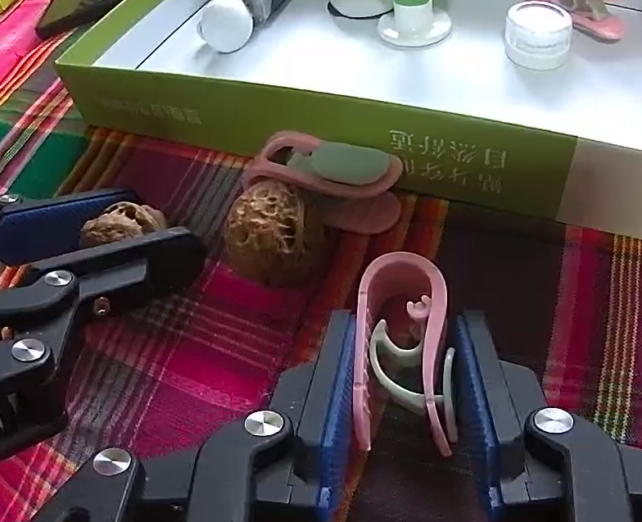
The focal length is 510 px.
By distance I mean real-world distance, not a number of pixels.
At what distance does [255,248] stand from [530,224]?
3.14 inches

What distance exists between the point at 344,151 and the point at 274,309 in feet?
0.162

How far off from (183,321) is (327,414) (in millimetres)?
75

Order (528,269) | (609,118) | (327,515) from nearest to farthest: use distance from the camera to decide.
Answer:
(327,515)
(528,269)
(609,118)

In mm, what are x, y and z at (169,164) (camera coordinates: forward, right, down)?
(187, -59, -36)

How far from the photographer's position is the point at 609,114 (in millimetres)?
156

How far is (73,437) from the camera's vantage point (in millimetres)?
134

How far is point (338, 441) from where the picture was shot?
8.6 cm

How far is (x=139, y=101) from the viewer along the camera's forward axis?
17.7 centimetres

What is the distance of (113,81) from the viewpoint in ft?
0.570

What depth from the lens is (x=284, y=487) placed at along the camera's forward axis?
0.075 metres

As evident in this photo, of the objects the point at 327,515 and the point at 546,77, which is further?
the point at 546,77

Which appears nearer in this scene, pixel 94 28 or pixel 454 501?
pixel 454 501

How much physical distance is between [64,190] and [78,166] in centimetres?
1.3

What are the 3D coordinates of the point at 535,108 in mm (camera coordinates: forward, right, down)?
(164, 77, -55)

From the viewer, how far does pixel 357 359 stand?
0.371 ft

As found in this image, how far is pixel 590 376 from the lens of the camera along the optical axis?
0.114 metres

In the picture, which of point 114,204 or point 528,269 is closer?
point 528,269

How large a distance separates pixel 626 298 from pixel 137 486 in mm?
127

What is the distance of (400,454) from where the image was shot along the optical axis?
0.377ft

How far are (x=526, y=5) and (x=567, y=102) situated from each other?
47mm

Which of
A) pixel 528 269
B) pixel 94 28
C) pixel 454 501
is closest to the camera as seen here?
pixel 454 501

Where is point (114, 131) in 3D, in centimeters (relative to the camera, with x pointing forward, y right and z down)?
(20.6, -9.4, -5.4)
